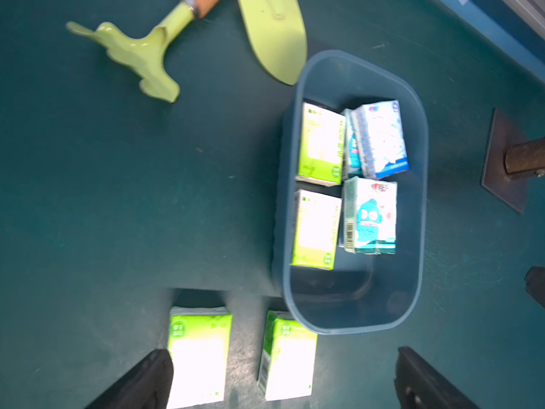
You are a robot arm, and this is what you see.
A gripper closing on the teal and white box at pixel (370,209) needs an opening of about 5 cm.
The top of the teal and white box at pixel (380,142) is 5 cm above the work surface.
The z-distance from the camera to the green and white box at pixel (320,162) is 24 cm.
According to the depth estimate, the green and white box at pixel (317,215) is 24 cm from the camera.
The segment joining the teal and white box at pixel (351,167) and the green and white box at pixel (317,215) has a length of 7 cm.
